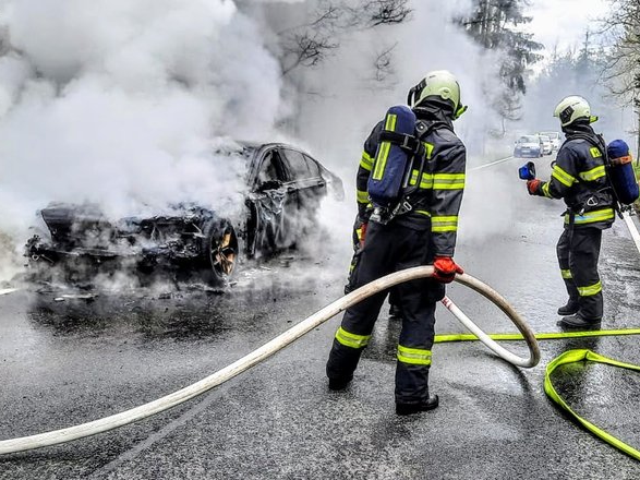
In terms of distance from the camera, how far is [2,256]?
24.6ft

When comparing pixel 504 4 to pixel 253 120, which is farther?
pixel 504 4

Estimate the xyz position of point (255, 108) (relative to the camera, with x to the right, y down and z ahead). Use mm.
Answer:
(-1065, -2224, 10434)

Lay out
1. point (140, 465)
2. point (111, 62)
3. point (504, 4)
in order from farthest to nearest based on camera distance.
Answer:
point (504, 4), point (111, 62), point (140, 465)

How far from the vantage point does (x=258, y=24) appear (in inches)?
448

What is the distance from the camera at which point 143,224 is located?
5.42 meters

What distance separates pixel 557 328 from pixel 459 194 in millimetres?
2219

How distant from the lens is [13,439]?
2.98m

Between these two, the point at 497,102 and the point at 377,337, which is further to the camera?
the point at 497,102

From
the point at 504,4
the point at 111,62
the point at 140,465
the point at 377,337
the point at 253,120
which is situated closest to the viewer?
the point at 140,465

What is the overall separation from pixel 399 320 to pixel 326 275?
65.2 inches

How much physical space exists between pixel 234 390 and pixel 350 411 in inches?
28.5

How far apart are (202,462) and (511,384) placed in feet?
6.46

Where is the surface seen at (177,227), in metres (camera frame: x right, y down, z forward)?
(-1.23, -0.11, 5.47)

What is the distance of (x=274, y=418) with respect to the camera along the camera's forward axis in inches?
128

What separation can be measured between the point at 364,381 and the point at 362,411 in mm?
437

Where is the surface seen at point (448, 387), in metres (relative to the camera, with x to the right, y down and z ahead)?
(0.80, 0.92, 3.68)

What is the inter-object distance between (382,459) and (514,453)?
660 mm

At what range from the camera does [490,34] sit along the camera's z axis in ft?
100

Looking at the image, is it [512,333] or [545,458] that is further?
[512,333]

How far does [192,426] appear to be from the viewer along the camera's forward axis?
10.4 ft

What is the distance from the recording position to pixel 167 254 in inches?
215

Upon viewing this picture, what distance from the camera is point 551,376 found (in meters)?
3.83
